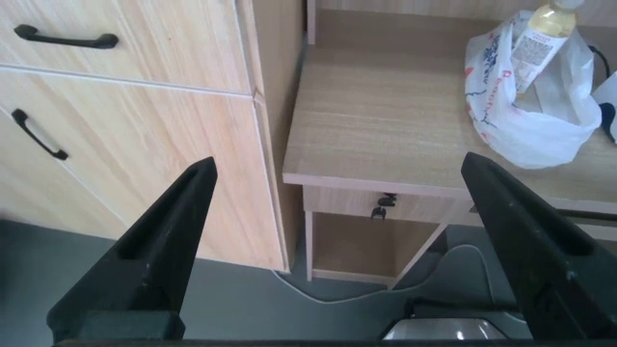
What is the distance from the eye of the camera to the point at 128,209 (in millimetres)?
817

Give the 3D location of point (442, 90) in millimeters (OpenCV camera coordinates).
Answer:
(259, -171, 600)

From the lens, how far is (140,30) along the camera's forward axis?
0.368m

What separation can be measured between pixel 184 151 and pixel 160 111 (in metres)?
0.096

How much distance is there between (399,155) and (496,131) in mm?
146

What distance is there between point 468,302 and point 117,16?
3.951ft

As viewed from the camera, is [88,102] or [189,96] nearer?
[189,96]

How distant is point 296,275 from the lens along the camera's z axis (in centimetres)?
113.0

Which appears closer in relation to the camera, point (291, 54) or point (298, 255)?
point (291, 54)

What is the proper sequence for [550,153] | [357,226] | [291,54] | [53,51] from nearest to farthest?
1. [53,51]
2. [550,153]
3. [291,54]
4. [357,226]

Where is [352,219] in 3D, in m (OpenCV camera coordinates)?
(0.160, 0.133, 1.104)

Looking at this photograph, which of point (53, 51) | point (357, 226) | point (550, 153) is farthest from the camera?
point (357, 226)

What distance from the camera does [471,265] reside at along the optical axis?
45.10 inches

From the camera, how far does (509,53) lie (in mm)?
497

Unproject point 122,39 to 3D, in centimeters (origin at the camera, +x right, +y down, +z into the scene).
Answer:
(-21.9, -17.0, 38.2)

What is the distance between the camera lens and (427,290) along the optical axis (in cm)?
109.7

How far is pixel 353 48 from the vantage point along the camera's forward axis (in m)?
0.668

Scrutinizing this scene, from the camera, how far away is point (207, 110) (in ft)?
1.512

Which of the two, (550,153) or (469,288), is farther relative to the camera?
(469,288)

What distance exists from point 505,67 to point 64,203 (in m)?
1.082

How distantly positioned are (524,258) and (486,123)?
18.43 inches

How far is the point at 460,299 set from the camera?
1.083 metres

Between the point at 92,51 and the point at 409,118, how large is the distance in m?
0.481
